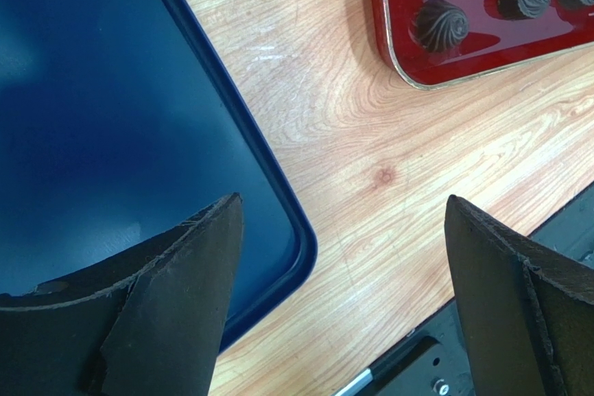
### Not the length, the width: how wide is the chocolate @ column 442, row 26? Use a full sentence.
The physical width of the chocolate @ column 442, row 26 comes out to 2.9 centimeters.

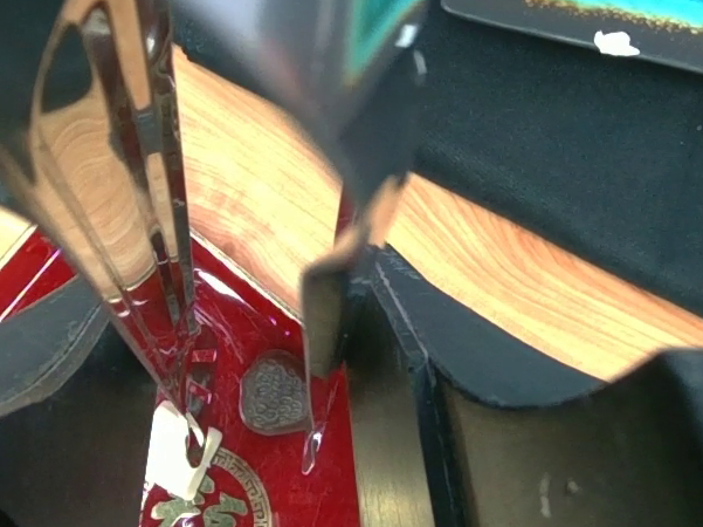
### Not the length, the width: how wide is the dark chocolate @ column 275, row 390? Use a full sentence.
The physical width of the dark chocolate @ column 275, row 390 comes out to 2.4 centimeters.

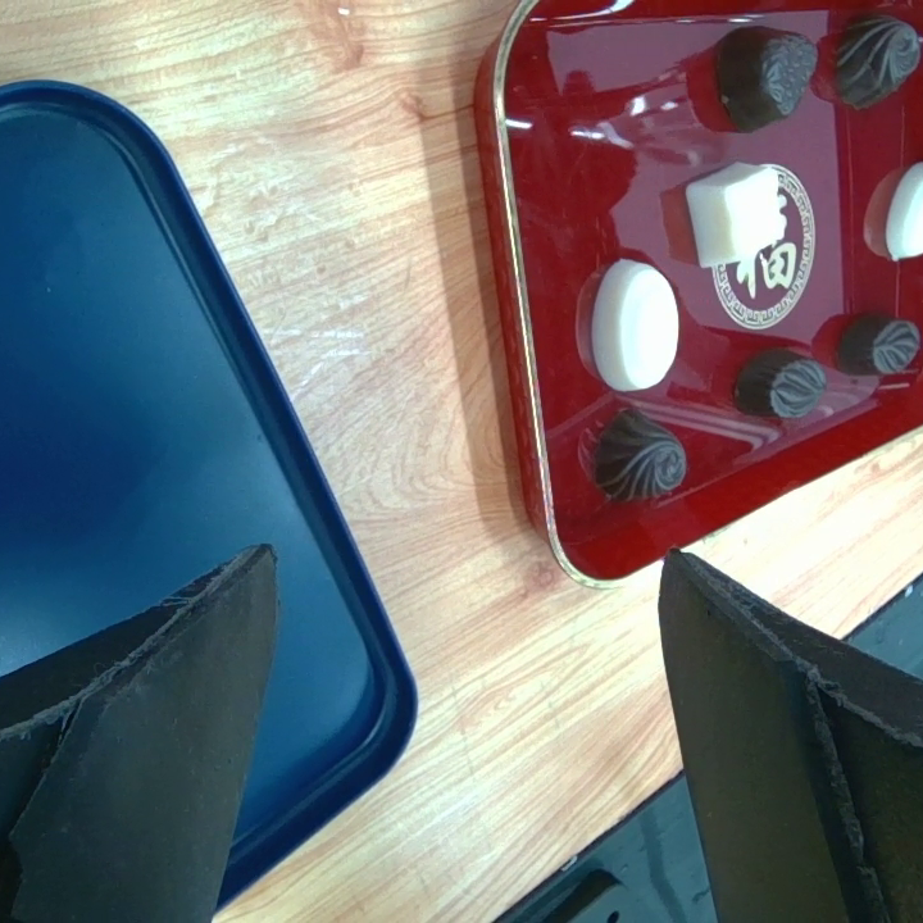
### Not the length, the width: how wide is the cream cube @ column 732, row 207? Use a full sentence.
The physical width of the cream cube @ column 732, row 207 comes out to 3.1 centimeters.

